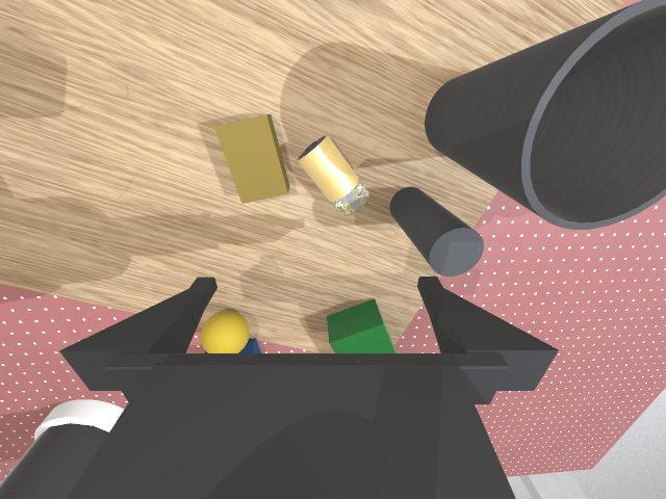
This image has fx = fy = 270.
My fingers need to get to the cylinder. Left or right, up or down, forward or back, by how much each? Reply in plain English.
About 0.064 m right, 0.021 m up and 0.016 m forward.
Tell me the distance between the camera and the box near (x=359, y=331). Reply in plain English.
It's about 0.231 m away.
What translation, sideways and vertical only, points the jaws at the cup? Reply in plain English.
Go 0.130 m right and 0.071 m up.
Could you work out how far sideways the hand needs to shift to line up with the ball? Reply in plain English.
Something like 0.078 m left.
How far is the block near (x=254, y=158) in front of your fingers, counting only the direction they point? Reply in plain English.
0.062 m in the pointing direction.
